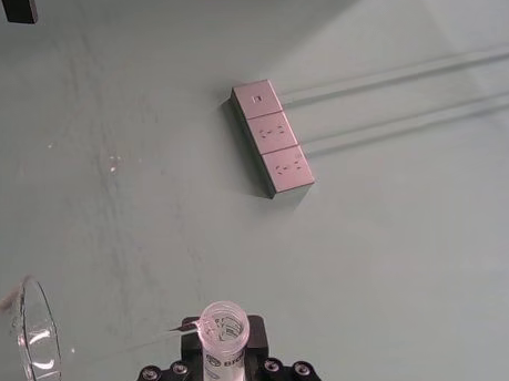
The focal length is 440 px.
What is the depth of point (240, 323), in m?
0.148
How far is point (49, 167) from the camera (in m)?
0.844
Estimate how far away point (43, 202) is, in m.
0.815
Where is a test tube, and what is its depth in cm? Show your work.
Position in the image: (223, 325)
Edges: (203, 359), (243, 359)
Size in pixels = 243 - 203 = 40 px
Real size ~ 1.3 cm
Distance from the camera = focal length * real size / size in pixels = 440 * 1.3 / 40 = 14.3 cm
